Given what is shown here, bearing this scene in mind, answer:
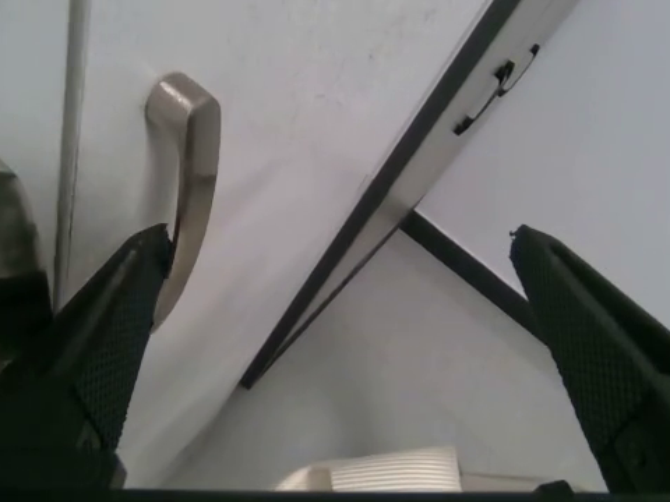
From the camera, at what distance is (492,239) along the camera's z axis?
153.3 cm

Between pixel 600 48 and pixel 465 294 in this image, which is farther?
pixel 465 294

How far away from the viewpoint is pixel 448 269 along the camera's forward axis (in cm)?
160.7

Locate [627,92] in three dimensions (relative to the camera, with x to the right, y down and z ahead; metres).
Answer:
(0.743, -0.404, 1.208)

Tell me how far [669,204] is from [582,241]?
228 mm

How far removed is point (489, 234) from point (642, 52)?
62.2cm

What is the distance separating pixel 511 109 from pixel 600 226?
0.431 metres

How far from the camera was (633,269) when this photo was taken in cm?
138.7

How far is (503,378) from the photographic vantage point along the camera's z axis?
4.587 ft

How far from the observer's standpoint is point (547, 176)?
1.375 meters

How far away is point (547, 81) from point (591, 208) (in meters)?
0.386

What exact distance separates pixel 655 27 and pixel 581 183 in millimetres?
405

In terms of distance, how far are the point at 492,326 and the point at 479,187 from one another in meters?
0.460

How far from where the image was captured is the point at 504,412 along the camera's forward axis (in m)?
1.260

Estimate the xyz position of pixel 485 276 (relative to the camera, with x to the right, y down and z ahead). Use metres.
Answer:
(0.504, 0.088, 1.586)

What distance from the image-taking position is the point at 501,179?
4.696ft

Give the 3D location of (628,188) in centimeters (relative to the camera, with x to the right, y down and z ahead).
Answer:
(80.4, -17.1, 130.1)

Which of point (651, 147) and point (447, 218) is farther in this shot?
point (447, 218)

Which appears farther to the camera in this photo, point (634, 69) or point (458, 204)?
point (458, 204)

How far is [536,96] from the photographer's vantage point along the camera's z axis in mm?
1293

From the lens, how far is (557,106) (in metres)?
1.284
